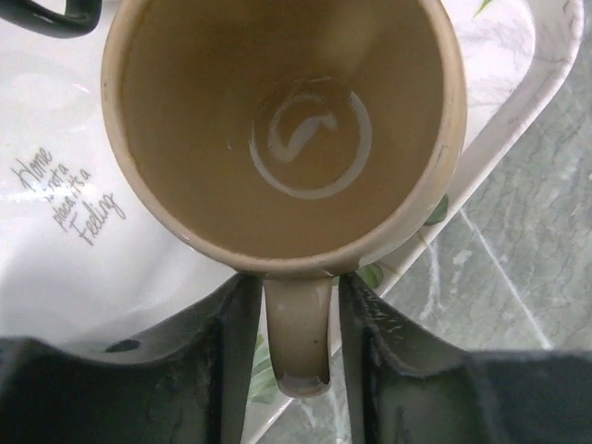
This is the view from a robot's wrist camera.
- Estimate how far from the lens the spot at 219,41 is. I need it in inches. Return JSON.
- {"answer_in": 4.9}
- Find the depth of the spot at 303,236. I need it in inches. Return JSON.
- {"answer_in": 4.8}
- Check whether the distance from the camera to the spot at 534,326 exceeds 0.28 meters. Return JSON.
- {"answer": false}
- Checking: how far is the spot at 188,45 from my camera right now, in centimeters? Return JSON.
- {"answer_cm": 11.6}
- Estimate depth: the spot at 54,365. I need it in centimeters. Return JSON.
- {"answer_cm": 3.8}
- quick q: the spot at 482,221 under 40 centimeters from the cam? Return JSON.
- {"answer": true}
